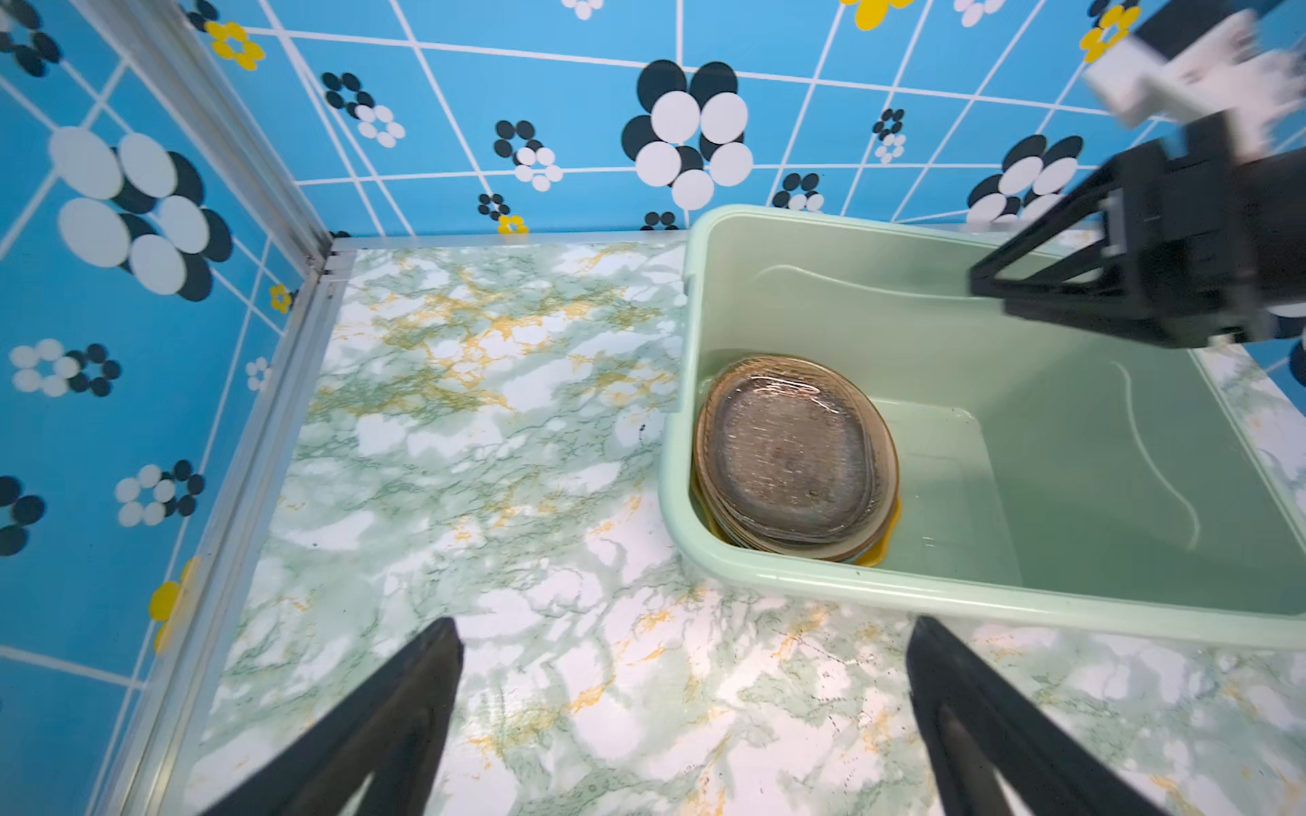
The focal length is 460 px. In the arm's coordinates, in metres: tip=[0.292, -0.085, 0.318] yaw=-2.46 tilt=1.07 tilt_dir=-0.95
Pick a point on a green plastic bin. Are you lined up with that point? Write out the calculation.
Green plastic bin: pixel (1095, 505)
Going straight down, the gripper lands at: (633, 695)
Error right in the picture ≈ 0.350 m
Error up in the picture ≈ 0.114 m
Picture right, in the arm's axes = (cos(yaw), sin(yaw)) = (cos(-2.46), sin(-2.46)) = (-0.777, -0.630)
Picture up, in the arm's axes = (-sin(yaw), cos(yaw)) = (0.630, -0.777)
Move = error right × picture right + error up × picture up = 0.350 × (-0.777, -0.630) + 0.114 × (0.630, -0.777) = (-0.200, -0.309) m
New position = tip + move = (0.292, -0.085) + (-0.200, -0.309) = (0.092, -0.394) m
Distance to move = √((-0.200)² + (-0.309)²) = 0.368 m
Lined up (within 0.02 m)? 0.368 ≥ 0.02, so no
